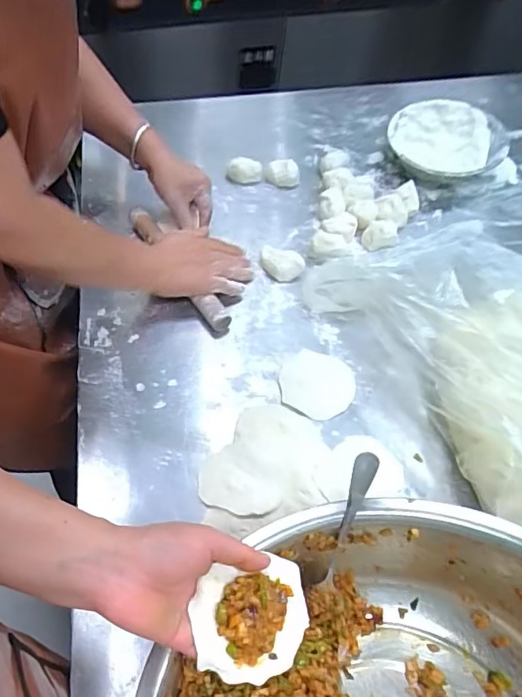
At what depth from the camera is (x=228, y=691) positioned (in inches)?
14.00

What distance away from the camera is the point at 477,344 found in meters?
0.605

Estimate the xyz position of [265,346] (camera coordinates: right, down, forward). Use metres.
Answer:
(0.001, 0.007, 0.672)

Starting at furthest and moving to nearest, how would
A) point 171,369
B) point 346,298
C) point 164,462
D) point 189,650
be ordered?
point 346,298 > point 171,369 > point 164,462 > point 189,650

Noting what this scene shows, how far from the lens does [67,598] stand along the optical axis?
0.268m

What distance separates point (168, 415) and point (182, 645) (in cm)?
31.8

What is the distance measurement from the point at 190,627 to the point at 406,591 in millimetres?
233

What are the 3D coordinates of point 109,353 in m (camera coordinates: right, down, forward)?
(-0.198, 0.011, 0.634)

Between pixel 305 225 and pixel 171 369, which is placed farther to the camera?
pixel 305 225

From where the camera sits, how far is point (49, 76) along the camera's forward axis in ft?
1.610

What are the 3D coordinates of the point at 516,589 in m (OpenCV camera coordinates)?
(0.203, 0.197, 0.405)

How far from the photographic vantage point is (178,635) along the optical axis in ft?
0.972

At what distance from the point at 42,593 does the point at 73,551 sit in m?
0.034

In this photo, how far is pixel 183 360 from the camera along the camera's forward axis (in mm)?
639

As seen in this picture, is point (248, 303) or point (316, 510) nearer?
point (316, 510)

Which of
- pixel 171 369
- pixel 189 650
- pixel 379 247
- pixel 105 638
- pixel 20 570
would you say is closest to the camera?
pixel 20 570

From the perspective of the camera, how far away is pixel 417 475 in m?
0.584

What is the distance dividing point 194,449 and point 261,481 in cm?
8.6

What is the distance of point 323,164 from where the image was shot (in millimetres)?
919

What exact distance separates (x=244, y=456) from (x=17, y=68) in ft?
1.367

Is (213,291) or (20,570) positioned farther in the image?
(213,291)

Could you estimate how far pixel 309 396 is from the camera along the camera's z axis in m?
0.624

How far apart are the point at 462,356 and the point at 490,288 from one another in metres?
0.100
